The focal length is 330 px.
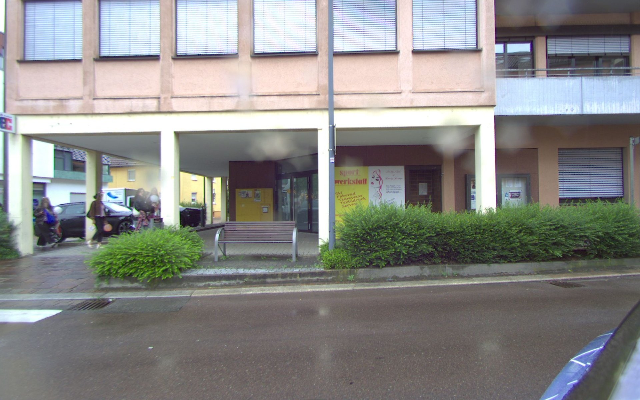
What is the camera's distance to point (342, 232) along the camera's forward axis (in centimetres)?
662

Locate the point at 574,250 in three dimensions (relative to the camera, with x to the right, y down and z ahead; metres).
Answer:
(5.58, 1.12, 7.14)

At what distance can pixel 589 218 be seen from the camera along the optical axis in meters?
7.08

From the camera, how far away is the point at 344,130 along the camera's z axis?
8.81m

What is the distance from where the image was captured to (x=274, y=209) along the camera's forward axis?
558 inches

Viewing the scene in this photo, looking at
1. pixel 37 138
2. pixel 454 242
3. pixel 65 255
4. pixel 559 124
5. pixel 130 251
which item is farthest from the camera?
pixel 559 124

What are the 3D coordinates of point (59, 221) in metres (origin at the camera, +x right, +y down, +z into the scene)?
(-8.48, 0.81, 10.93)

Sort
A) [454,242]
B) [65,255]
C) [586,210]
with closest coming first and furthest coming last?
[454,242], [586,210], [65,255]

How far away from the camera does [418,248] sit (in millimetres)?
6568

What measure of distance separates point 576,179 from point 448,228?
7.20 m

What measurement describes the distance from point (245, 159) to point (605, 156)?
12.9 metres

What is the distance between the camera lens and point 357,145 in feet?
35.6

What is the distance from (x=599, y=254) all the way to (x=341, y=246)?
592cm

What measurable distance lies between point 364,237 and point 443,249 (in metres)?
1.74

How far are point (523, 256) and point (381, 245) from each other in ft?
10.5

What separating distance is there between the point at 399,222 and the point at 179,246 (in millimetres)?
4252

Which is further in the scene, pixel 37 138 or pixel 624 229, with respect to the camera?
pixel 37 138

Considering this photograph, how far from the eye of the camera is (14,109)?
27.6 feet

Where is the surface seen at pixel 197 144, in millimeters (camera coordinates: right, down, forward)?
(-3751, -1587, 10537)

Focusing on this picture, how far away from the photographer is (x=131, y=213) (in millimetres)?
8979

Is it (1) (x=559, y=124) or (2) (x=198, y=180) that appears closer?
(1) (x=559, y=124)

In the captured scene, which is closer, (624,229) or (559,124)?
(624,229)

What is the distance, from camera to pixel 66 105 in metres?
8.38
